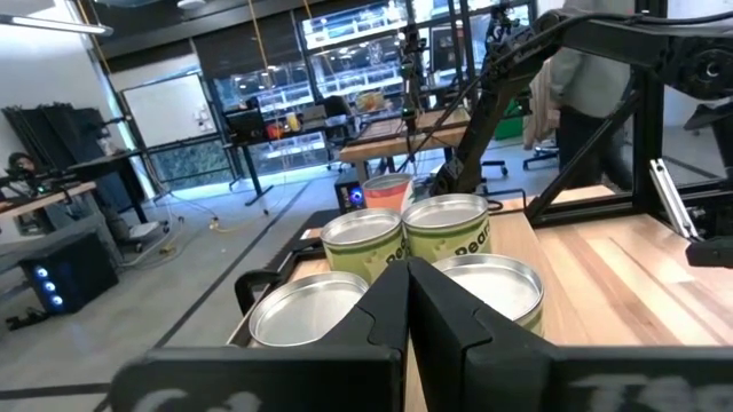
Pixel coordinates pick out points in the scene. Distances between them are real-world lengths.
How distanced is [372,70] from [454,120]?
2.984 m

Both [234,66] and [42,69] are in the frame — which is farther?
[234,66]

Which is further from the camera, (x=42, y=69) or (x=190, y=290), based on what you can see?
(x=42, y=69)

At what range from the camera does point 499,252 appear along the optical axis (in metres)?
0.411

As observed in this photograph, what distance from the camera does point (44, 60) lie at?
3.970 meters

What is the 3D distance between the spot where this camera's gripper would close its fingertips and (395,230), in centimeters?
18.1

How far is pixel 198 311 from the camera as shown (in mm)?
2414

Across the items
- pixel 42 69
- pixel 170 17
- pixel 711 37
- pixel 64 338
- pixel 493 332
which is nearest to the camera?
pixel 493 332

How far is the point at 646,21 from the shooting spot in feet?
1.281

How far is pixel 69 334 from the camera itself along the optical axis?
2.477 meters

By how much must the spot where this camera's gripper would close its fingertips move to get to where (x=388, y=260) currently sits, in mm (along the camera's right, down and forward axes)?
(4, 20, 179)

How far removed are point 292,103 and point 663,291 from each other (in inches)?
194.73

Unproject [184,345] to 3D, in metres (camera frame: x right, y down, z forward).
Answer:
(-1.055, 0.770, 2.096)

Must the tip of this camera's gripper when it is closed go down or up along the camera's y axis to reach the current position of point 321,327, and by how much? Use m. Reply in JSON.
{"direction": "down", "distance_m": 0.041}

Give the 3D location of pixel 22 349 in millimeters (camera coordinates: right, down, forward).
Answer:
(-2288, 920, 2420)

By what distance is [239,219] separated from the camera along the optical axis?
408.9 cm

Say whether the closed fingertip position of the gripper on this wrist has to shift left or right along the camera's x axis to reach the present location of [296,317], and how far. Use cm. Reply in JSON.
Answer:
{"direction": "left", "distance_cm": 5.1}

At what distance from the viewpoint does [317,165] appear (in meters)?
4.979

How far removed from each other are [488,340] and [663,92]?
81.1 centimetres

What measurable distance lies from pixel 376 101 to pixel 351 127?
61.70 inches

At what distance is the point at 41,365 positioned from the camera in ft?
7.168

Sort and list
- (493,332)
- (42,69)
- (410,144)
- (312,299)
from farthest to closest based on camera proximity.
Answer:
(42,69) → (410,144) → (312,299) → (493,332)

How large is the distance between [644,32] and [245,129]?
4.355 m

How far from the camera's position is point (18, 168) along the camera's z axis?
3.127 metres

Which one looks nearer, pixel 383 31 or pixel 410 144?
pixel 410 144

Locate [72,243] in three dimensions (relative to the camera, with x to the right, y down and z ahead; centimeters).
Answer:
(-226.8, 25.4, 279.7)

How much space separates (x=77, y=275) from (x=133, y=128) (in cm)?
263.9
